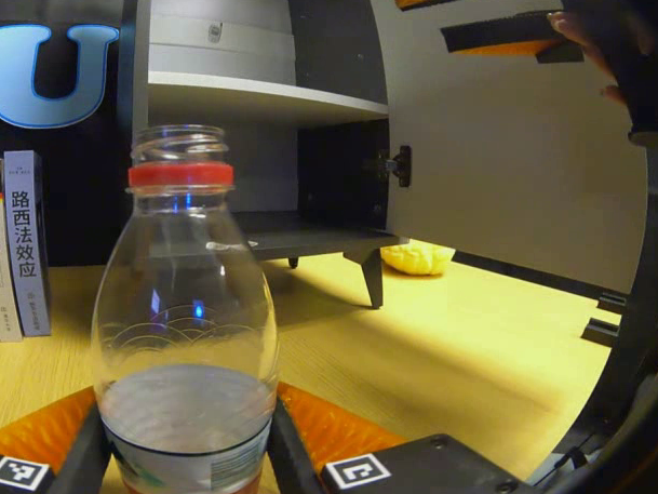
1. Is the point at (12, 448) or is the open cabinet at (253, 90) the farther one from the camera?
open cabinet at (253, 90)
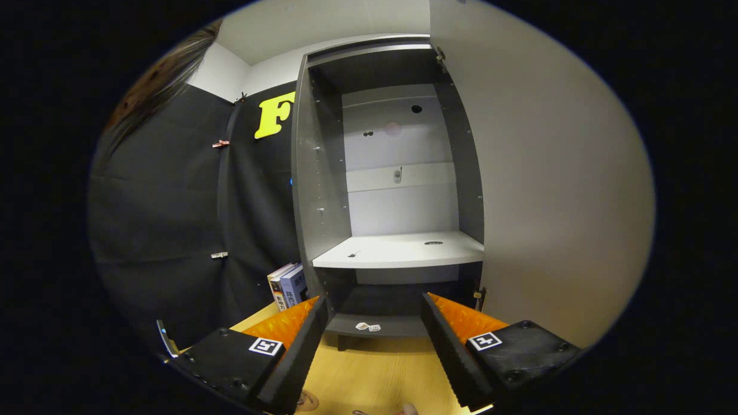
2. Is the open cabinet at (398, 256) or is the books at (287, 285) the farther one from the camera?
books
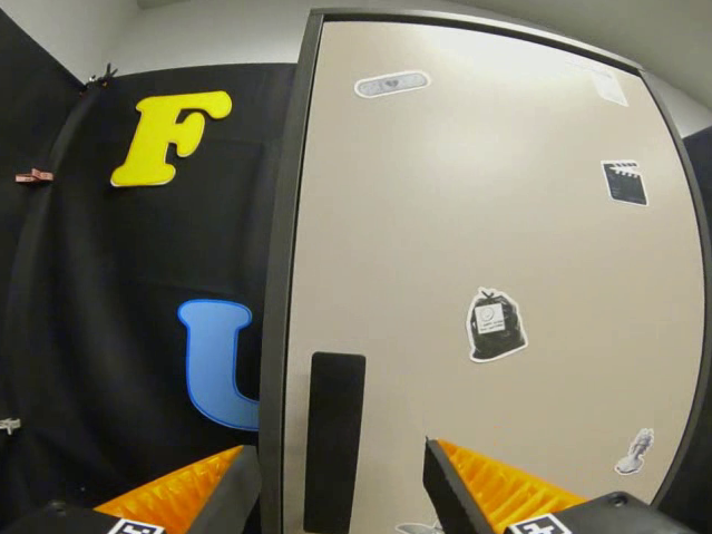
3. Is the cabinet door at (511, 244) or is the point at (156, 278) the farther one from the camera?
point at (156, 278)
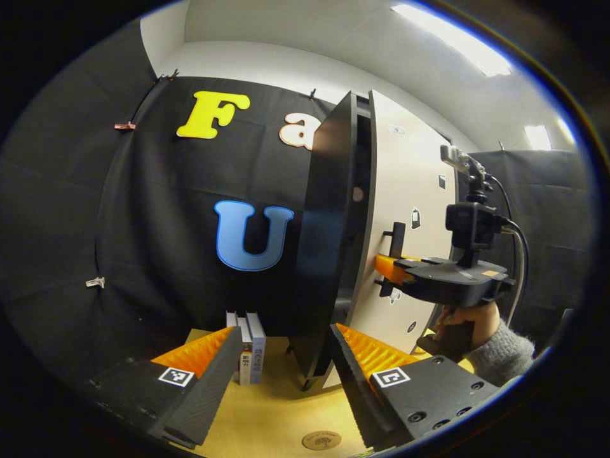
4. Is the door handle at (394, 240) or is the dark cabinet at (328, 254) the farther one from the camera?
dark cabinet
